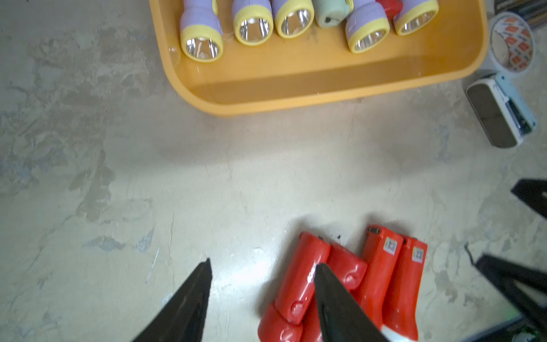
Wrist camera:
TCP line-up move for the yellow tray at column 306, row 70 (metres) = right 0.054, up 0.079
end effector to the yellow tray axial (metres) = 0.215
